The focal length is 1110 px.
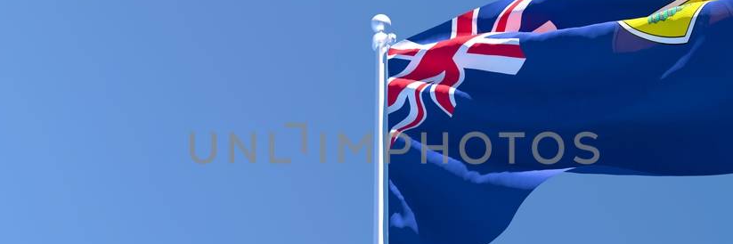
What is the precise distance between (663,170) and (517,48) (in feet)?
4.80

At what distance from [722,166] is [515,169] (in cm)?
154

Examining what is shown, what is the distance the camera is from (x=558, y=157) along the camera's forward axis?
27.9 ft

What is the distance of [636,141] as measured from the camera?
27.4 feet

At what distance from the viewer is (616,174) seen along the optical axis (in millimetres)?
8376

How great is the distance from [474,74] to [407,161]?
34.3 inches

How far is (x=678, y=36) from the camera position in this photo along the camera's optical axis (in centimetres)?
812

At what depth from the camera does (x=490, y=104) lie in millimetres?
8782

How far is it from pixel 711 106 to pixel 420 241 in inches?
96.0

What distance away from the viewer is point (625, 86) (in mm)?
8380

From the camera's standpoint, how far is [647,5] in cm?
859

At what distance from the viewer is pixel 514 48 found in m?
8.72

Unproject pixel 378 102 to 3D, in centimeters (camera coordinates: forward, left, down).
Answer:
(854, -9, -15)

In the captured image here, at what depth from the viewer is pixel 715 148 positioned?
322 inches

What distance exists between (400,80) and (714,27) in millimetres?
2509

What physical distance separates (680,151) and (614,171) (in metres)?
0.51

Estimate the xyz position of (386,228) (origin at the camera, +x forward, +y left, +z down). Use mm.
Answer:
(8040, -149, 770)

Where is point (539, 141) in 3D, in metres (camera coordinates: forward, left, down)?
(8.56, -1.33, 0.15)
